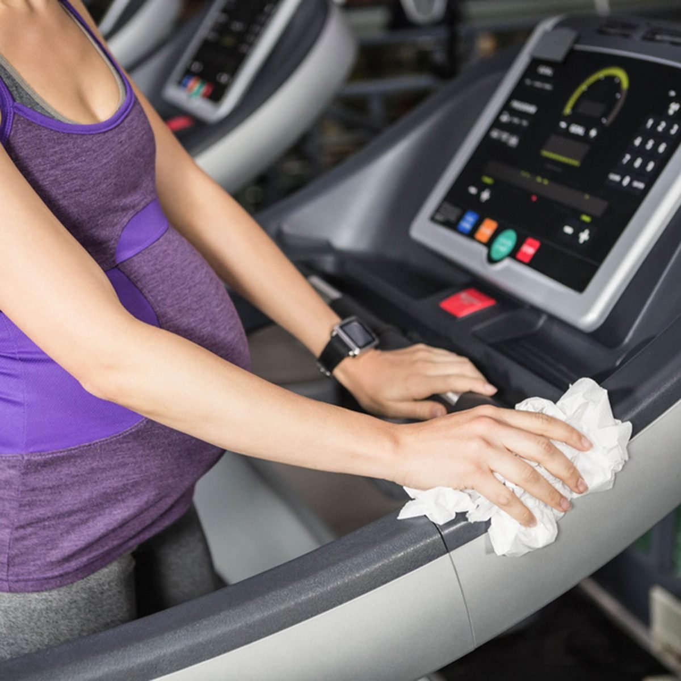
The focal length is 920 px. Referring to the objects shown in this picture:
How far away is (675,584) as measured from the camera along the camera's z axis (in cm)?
158

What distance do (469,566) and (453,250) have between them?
578mm

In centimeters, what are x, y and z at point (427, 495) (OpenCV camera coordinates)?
(8, 14, 83)

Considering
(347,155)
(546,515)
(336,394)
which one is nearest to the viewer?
(546,515)

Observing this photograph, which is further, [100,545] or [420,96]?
[420,96]

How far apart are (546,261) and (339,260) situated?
0.39m

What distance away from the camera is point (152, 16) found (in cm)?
277

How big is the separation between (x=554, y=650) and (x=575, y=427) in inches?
40.9

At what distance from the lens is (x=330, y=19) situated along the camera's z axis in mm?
2053

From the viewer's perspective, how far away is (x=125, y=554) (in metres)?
0.96

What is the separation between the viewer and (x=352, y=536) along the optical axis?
86 centimetres

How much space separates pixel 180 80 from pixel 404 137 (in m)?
1.06

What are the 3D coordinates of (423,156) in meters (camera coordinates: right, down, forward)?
(0.14, -0.30, 1.50)

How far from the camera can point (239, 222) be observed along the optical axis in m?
1.21

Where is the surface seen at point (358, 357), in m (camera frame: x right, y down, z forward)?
(0.02, 0.02, 1.16)

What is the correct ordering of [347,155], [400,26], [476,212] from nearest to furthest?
[476,212], [400,26], [347,155]

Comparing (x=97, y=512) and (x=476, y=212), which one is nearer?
(x=97, y=512)

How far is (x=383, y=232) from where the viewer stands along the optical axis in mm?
1498

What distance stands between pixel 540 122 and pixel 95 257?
684mm

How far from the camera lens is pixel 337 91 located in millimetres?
2107

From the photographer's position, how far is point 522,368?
109 cm

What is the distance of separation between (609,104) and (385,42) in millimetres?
2372

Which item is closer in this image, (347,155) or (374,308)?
(374,308)
